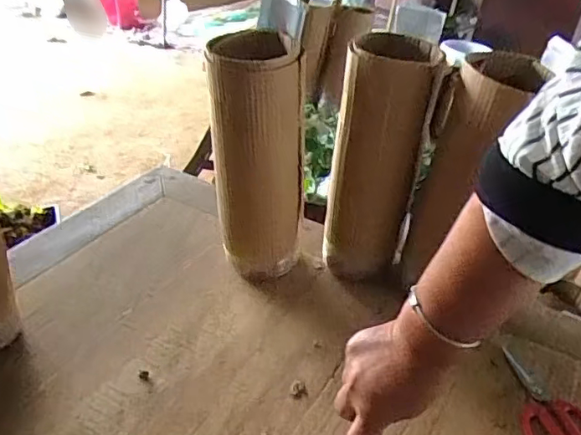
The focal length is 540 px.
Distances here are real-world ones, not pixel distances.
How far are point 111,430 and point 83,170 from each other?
61.16 inches

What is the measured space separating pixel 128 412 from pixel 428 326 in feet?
1.179

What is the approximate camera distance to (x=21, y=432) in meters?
0.564

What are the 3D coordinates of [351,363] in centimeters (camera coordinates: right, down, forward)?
(5.5, 13.2, 48.9)

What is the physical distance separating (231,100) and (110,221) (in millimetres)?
387

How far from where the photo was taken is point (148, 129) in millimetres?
2295

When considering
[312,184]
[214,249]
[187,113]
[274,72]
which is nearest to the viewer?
[274,72]

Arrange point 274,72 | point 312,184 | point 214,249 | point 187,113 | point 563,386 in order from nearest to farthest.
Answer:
point 274,72
point 563,386
point 214,249
point 312,184
point 187,113

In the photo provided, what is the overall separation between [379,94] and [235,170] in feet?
0.671

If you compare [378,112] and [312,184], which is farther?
[312,184]

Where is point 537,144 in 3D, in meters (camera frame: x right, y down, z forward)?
(0.156, -0.046, 0.343)

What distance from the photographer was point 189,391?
63.1 centimetres

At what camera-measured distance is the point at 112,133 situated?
2.246m

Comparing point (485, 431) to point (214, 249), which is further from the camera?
point (214, 249)

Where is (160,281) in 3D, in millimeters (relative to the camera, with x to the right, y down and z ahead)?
(-187, 92, 780)

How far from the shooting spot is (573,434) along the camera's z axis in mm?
618

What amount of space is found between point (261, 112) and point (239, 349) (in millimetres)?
299

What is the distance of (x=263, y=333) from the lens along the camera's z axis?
72.1 centimetres

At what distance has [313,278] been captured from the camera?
0.813m

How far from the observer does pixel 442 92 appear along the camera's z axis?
626mm

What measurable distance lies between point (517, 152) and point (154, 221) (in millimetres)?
664

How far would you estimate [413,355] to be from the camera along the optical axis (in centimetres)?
44.7

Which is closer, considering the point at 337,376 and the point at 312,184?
the point at 337,376
